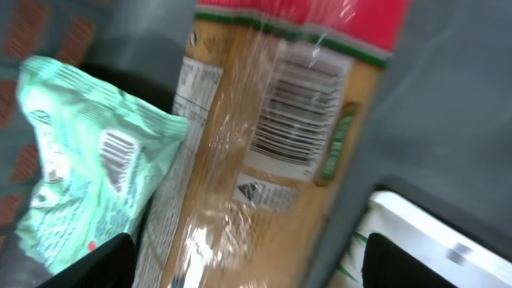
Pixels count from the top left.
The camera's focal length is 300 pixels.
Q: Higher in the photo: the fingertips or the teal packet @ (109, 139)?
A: In the photo, the teal packet @ (109, 139) appears higher than the fingertips.
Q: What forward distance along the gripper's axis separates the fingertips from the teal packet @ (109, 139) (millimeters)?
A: About 42 mm along the axis.
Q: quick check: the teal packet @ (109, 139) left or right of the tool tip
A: Left.
